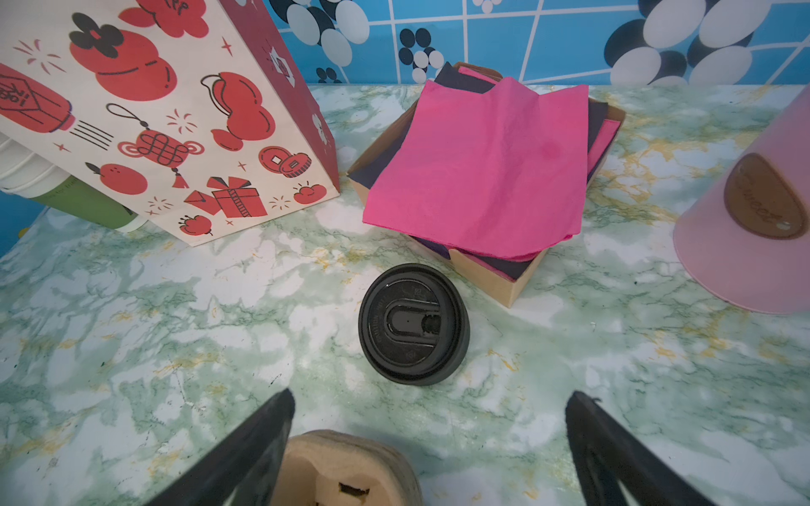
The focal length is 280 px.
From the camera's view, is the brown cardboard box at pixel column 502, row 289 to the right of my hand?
yes

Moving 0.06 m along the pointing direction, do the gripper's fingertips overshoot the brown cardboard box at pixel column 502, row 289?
no

